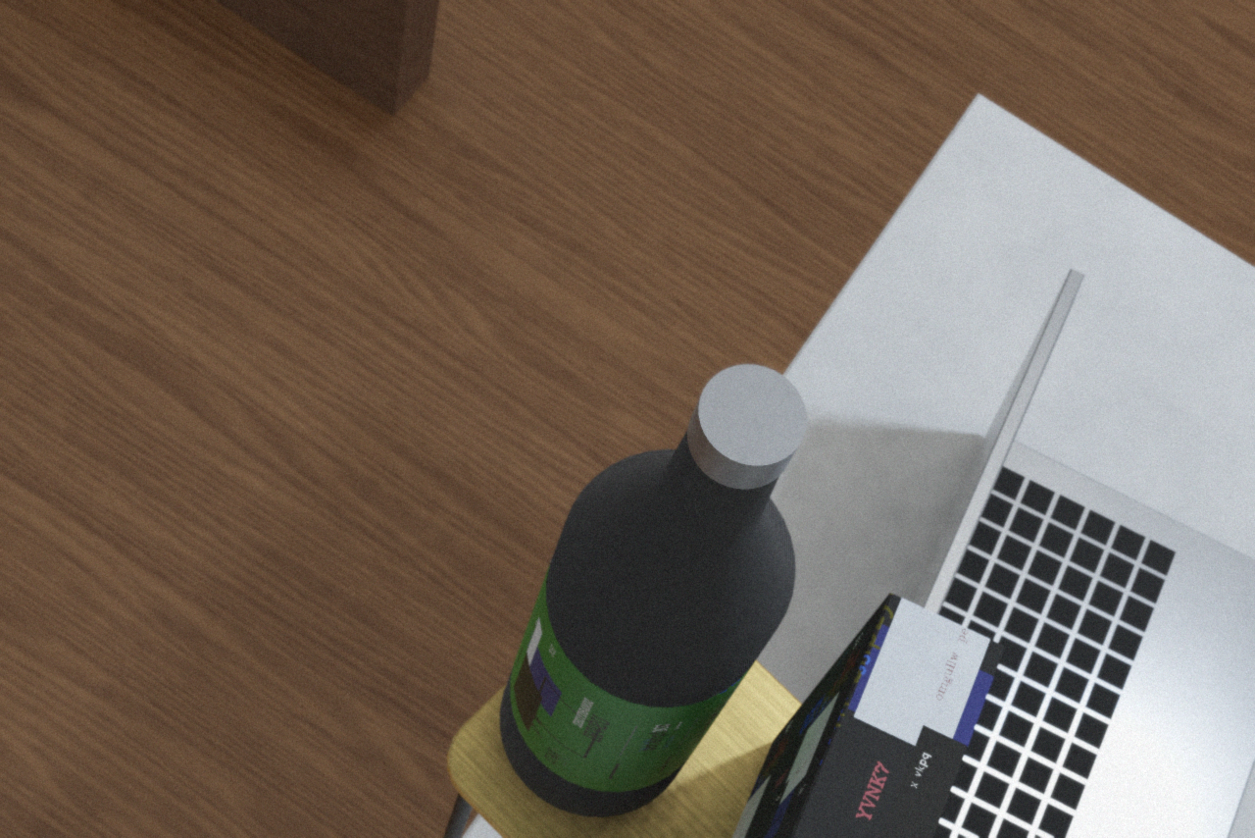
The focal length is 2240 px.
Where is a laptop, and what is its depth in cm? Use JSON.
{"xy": [1092, 648], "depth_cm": 124.4}
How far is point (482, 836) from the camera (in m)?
1.162
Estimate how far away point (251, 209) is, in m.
2.340
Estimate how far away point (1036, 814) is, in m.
1.201
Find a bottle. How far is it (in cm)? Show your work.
Pixel: (656, 602)
Endpoints: (565, 522), (760, 652)
Apparent size = √((760 - 565)² + (652 - 522)²) = 234 px
Physical size ≈ 7.3 cm
Distance from the camera = focal length · physical size / apparent size = 2240 · 7.3 / 234 = 69.9 cm
